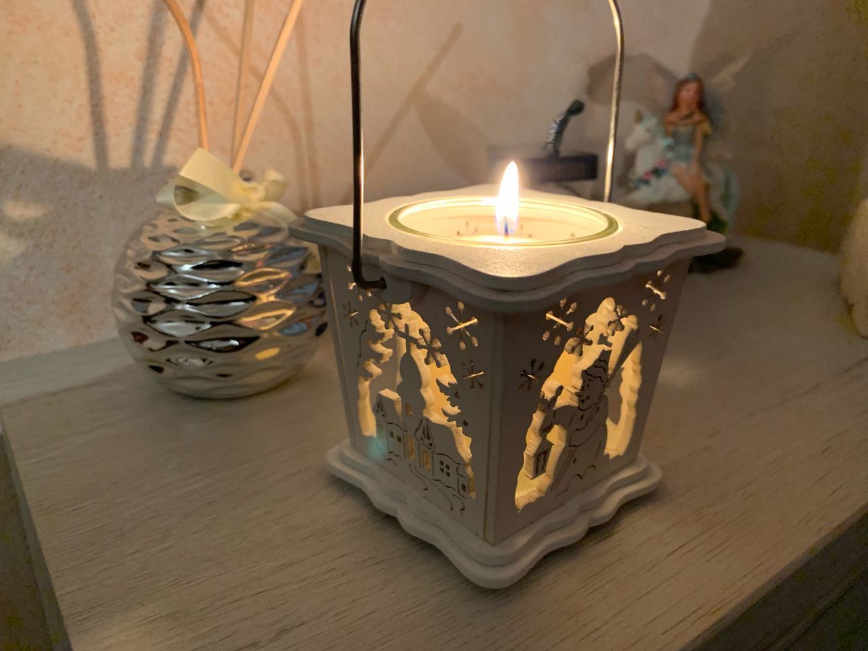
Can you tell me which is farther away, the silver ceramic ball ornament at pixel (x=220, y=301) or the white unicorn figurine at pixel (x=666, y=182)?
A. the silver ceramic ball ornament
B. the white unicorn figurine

B. the white unicorn figurine

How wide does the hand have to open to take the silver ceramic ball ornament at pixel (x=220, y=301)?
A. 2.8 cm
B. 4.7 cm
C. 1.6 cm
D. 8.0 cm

D. 8.0 cm

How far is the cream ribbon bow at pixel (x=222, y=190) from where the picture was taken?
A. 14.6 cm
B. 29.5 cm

B. 29.5 cm

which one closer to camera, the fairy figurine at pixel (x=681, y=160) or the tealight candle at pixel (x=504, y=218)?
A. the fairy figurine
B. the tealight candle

B. the tealight candle

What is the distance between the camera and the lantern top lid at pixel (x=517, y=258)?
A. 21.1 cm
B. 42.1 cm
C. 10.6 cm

A. 21.1 cm

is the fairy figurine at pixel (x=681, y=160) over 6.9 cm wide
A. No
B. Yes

A. No

